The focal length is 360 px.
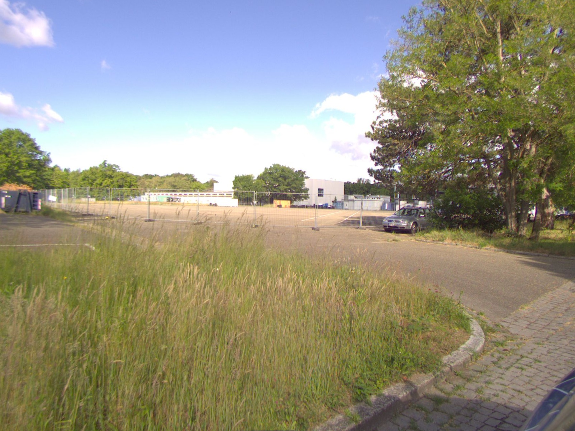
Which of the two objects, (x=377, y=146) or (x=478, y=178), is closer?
(x=478, y=178)

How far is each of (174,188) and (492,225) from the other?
55.6 ft

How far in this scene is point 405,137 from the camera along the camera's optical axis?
914 inches

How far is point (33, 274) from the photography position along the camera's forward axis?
14.5 feet

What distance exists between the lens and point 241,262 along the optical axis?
552 centimetres

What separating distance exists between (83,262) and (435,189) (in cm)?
2800

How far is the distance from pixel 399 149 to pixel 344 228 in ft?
21.8

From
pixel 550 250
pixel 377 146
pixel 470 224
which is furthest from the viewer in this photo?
pixel 377 146

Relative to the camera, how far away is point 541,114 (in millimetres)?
11471

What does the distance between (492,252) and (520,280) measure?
4.97 m

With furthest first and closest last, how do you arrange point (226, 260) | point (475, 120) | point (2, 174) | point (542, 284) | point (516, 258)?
point (2, 174)
point (475, 120)
point (516, 258)
point (542, 284)
point (226, 260)

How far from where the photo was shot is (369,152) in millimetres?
26674

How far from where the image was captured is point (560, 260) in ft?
36.3

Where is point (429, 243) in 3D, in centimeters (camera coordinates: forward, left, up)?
(1501, -589, -110)

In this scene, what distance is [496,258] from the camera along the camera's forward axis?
35.7 ft

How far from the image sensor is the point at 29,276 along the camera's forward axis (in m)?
4.29

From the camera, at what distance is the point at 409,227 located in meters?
19.2

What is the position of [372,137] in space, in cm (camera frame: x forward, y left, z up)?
(2510, -595, 524)

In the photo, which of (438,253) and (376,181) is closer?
(438,253)

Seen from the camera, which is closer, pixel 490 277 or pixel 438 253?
pixel 490 277

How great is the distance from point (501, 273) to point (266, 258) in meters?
5.56

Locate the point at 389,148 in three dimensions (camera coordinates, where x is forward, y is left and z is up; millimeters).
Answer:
(23553, -6667, 4235)

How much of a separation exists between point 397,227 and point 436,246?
20.4ft
